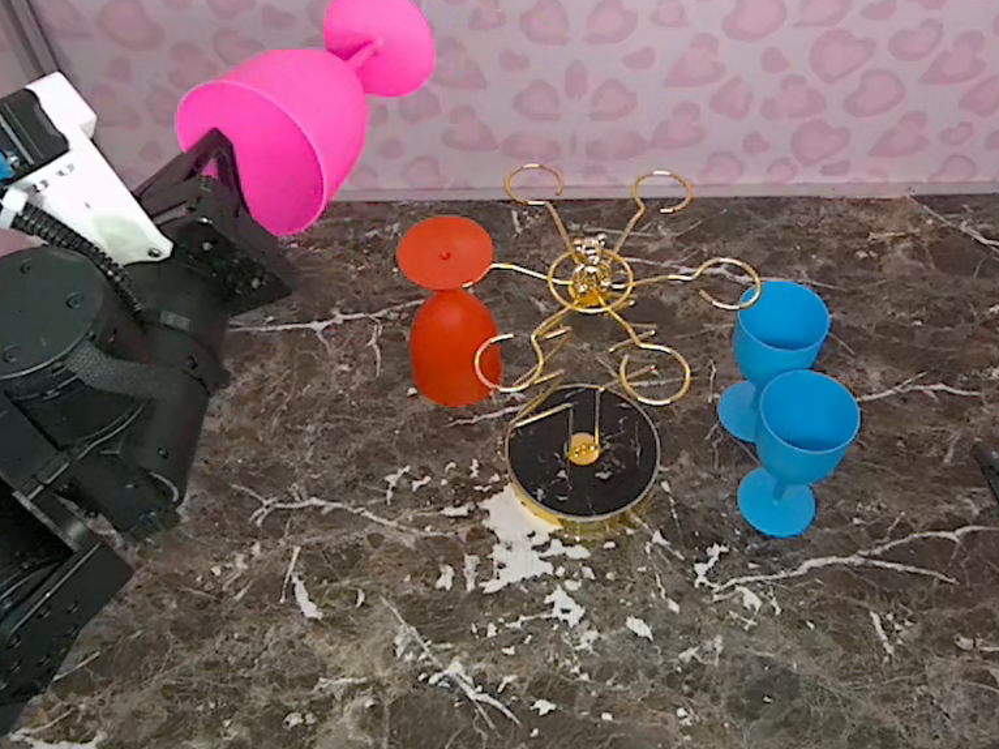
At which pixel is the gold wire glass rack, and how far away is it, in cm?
(584, 437), 97.6 cm
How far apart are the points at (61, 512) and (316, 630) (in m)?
0.57
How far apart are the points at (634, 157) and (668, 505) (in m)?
0.46
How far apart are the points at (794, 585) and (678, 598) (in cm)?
11.0
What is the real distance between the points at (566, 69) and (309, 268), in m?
0.38
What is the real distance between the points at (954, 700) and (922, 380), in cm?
33.4
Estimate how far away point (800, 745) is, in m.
0.82
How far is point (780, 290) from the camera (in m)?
0.91
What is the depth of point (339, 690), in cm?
84.9
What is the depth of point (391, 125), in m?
1.19
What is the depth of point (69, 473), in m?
0.36
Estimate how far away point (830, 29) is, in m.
1.09
